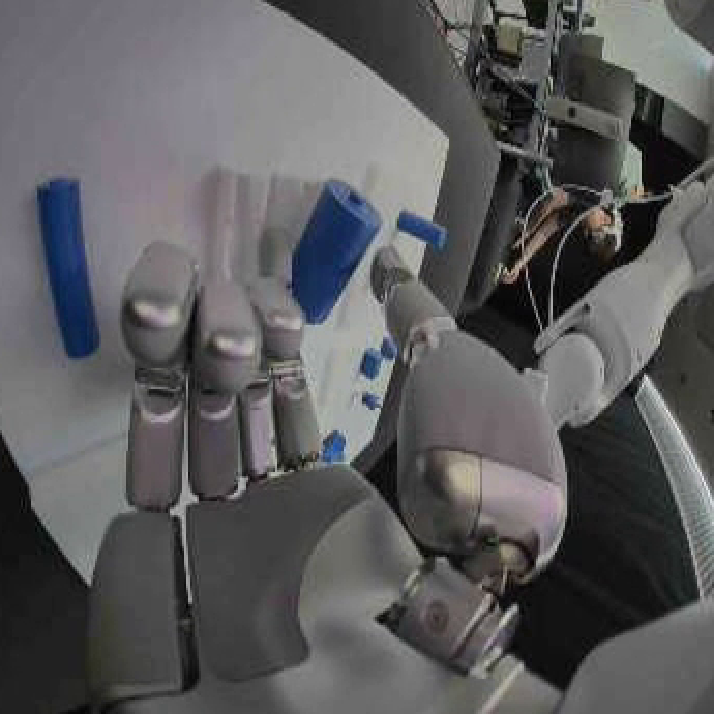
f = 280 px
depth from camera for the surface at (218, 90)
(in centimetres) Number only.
7.9
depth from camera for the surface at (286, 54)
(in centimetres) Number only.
9.3
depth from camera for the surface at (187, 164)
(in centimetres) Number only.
8.4
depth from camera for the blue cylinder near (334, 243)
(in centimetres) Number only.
12.8
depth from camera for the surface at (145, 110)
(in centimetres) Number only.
6.2
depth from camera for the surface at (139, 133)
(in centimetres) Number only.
6.4
